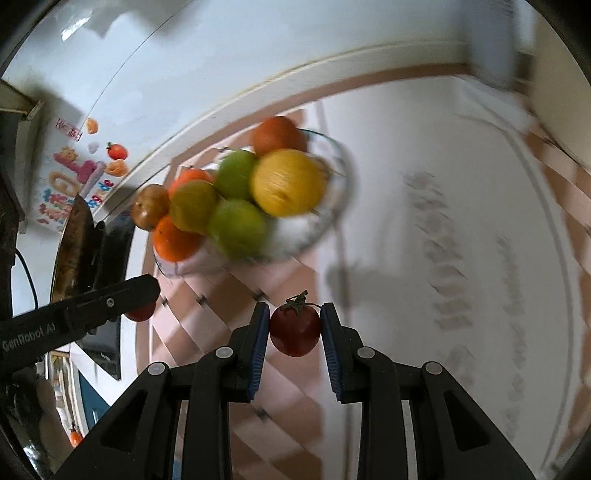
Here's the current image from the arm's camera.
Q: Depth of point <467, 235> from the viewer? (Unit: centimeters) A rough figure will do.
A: 15
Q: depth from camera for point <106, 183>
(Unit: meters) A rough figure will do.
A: 0.45
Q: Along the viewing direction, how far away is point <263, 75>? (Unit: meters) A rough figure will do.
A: 0.27
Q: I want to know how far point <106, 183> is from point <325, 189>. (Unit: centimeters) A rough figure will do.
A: 62
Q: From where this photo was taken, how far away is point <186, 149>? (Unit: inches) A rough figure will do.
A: 15
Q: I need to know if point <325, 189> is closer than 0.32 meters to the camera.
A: yes
